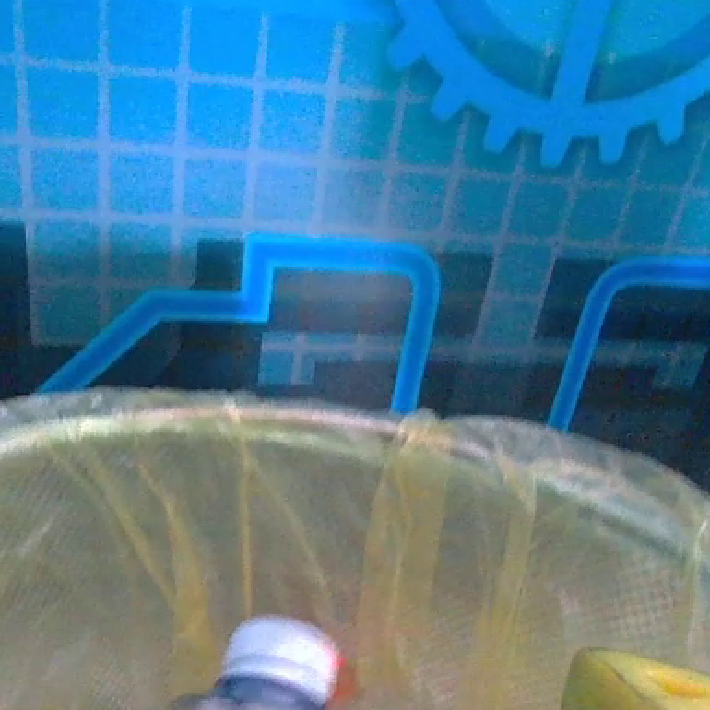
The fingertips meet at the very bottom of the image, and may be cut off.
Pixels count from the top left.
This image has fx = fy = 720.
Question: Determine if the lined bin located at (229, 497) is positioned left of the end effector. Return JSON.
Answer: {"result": true}

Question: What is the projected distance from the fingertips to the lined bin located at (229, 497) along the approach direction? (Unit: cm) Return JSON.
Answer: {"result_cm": 14.9}

